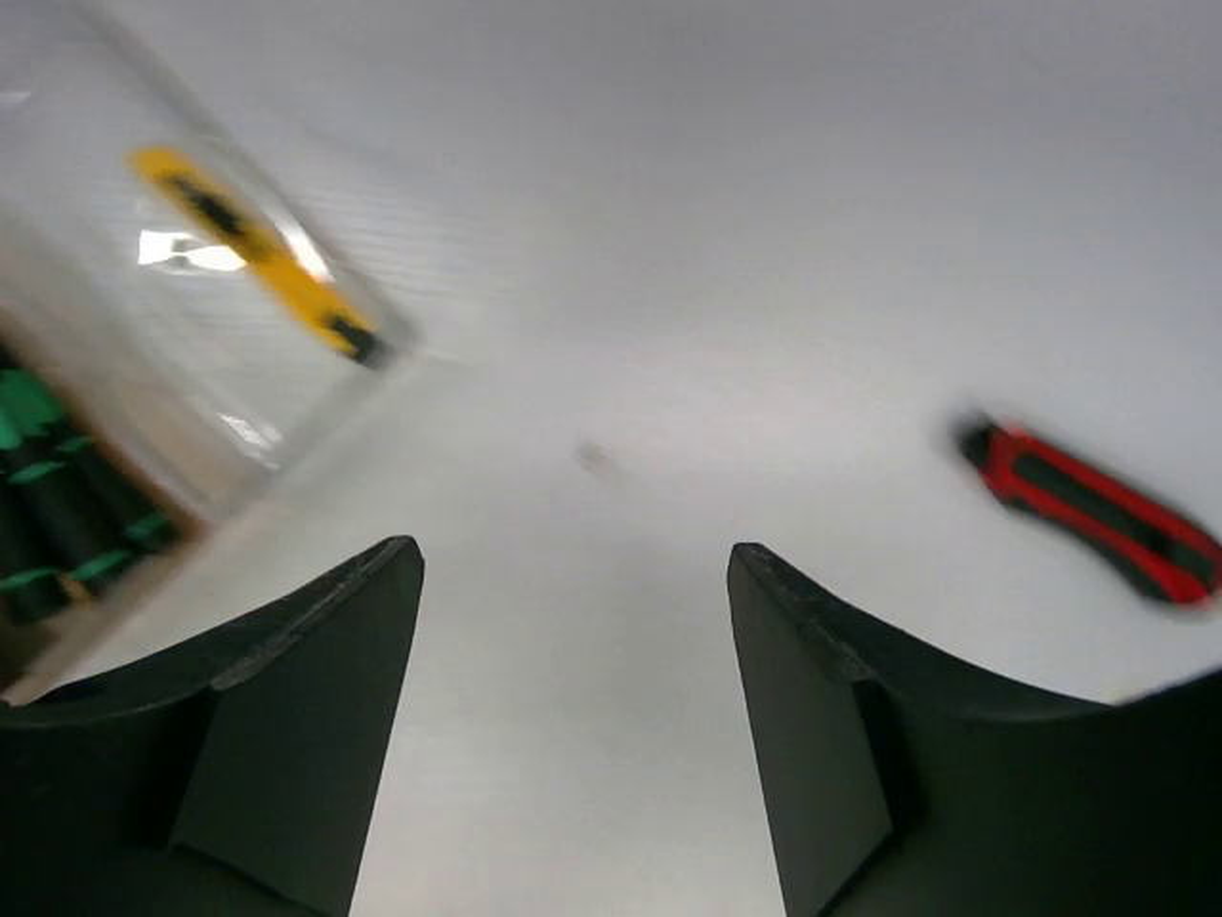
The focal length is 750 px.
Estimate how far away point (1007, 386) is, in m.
0.317
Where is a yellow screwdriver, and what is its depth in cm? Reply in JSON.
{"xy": [258, 258], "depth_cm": 26.1}
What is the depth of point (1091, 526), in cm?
31.1
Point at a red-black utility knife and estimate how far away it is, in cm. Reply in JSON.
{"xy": [1093, 512], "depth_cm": 30.8}
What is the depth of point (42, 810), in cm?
5.4
